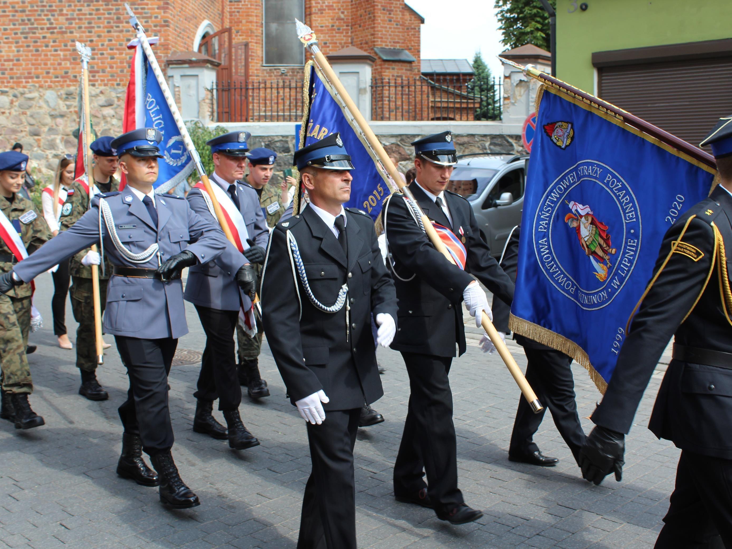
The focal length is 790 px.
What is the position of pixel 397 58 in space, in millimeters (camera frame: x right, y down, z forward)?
(876, -5914, 21659)

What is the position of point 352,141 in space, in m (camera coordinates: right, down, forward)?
(-0.09, -0.85, 5.04)

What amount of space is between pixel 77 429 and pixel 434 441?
10.4 ft

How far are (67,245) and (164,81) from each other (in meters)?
1.86

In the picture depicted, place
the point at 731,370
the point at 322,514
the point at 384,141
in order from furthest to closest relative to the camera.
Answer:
1. the point at 384,141
2. the point at 322,514
3. the point at 731,370

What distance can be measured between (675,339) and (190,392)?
5032 mm

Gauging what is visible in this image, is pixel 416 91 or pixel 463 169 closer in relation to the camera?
pixel 463 169

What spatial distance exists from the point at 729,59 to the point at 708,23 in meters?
0.69

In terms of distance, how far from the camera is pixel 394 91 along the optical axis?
1827 cm

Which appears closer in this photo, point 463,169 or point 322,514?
point 322,514

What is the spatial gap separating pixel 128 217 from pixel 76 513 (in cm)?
175

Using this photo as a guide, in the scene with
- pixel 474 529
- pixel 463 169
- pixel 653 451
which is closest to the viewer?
pixel 474 529

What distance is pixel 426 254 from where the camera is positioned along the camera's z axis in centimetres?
424

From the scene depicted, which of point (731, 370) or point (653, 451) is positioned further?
point (653, 451)

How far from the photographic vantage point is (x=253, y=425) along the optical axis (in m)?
6.12

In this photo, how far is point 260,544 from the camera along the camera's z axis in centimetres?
410

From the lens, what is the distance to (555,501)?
4.56 meters

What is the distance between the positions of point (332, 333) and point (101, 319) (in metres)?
3.89

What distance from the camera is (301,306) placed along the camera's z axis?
360 cm

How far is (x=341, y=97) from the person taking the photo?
4840 millimetres

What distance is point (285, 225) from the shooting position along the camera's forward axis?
3.64 m

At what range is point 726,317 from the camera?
279 cm

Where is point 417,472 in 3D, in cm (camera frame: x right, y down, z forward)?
(30, 115, 458)
